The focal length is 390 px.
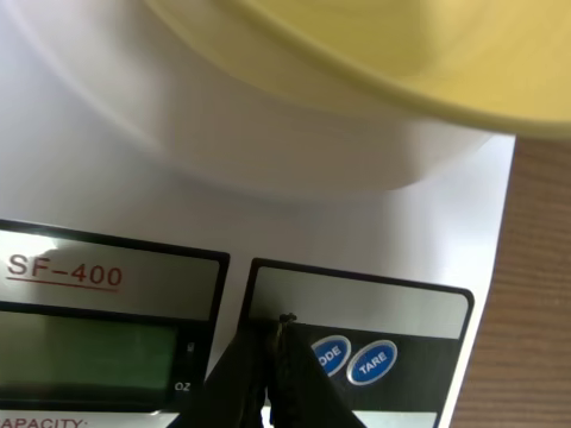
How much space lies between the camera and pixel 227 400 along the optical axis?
0.06m

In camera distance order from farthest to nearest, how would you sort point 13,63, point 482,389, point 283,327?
point 482,389, point 283,327, point 13,63

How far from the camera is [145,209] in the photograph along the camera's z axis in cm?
8.2

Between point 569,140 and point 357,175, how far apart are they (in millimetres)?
110

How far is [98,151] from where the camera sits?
0.08 meters

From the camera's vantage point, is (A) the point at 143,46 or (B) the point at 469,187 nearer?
(A) the point at 143,46

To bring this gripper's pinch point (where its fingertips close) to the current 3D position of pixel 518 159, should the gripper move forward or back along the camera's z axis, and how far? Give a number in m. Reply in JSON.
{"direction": "forward", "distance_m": 0.049}

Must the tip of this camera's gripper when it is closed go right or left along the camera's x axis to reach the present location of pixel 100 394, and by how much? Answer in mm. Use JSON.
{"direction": "left", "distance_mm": 38}

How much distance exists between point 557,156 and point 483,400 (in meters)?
0.10

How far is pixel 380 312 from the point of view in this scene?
0.10 metres

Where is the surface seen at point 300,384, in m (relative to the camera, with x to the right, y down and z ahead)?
(0.002, 0.029, 0.066)

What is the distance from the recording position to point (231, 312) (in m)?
0.09

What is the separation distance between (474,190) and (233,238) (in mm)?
68

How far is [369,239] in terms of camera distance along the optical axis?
9.9cm

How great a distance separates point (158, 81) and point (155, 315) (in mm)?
51

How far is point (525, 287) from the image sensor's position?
14.7 centimetres

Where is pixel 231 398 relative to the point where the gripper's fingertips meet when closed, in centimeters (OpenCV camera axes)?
(-0.4, -0.4, -3.4)

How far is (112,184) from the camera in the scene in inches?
3.11

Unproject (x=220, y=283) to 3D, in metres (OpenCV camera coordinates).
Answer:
(-0.015, 0.016, 0.090)

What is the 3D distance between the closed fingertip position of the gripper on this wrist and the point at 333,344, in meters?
0.02

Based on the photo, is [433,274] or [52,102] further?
[433,274]

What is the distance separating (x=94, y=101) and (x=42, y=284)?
0.129 feet

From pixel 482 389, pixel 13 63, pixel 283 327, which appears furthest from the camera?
pixel 482 389

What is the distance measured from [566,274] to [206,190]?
14.8 centimetres

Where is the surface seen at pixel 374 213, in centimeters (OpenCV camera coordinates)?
(2.2, 0.0, 9.8)

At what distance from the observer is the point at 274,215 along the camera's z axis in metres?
0.09
